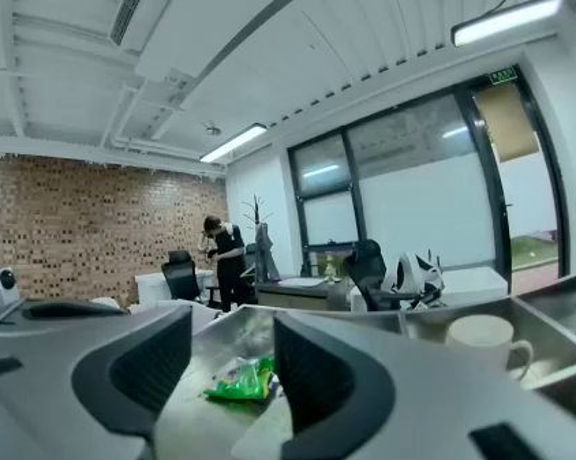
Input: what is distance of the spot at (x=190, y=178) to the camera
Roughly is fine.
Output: 348 centimetres
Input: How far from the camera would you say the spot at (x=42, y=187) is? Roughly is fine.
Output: 150 centimetres
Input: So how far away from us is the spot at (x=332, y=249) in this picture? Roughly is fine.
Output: 320 centimetres
